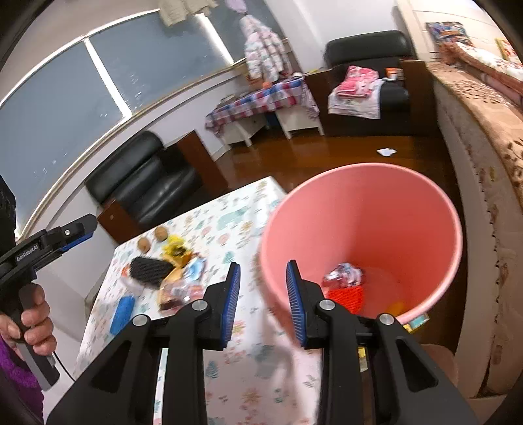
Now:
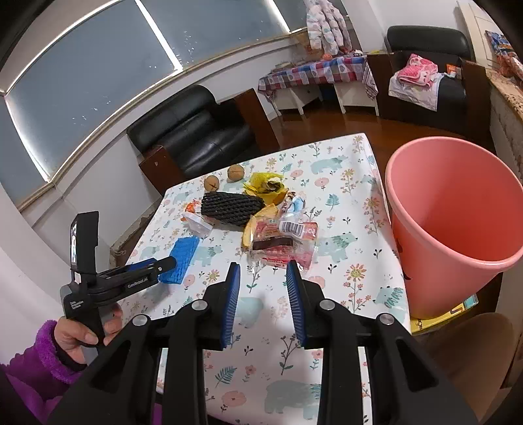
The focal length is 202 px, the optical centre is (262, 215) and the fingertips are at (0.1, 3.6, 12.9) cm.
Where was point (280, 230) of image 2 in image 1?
[173, 295]
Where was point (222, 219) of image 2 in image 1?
[144, 282]
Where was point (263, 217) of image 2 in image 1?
[168, 281]
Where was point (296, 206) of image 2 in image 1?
[195, 269]
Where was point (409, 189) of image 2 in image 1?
[310, 230]
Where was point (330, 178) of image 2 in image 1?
[231, 233]
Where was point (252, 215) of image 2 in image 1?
[162, 279]
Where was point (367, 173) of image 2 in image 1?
[261, 225]
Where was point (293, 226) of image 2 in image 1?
[180, 292]
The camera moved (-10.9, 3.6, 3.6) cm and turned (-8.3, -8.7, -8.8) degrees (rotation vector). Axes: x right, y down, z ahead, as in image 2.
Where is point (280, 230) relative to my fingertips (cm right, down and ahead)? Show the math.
Match in image 1: (173, 295)
Lens distortion: too large to triangulate
Estimated depth: about 21.8 cm
Right of the camera = (x - centre x) * depth / focal length = (280 - 262) * 21.8 / 202 = 1.9 cm
Down from the camera = (y - centre y) * depth / focal length = (230 - 215) * 21.8 / 202 = 1.6 cm
Offset = (right, down, depth) - fingertips = (1.9, 1.6, 21.8) - (0.1, 3.6, 12.9) = (1.8, -2.0, 8.9) cm
Is that point where the fingertips would close? no
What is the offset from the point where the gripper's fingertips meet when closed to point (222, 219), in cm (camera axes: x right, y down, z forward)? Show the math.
Match in image 1: (144, 282)
Lens distortion: too large to triangulate
Estimated depth: about 30.0 cm
Right of the camera: about -6.1 cm
Down from the camera: about 0.6 cm
Offset = (right, down, depth) - fingertips = (-6.1, 0.6, 30.0) - (0.1, 3.6, 12.9) = (-6.2, -3.0, 17.1) cm
Is that point where the fingertips would close? no
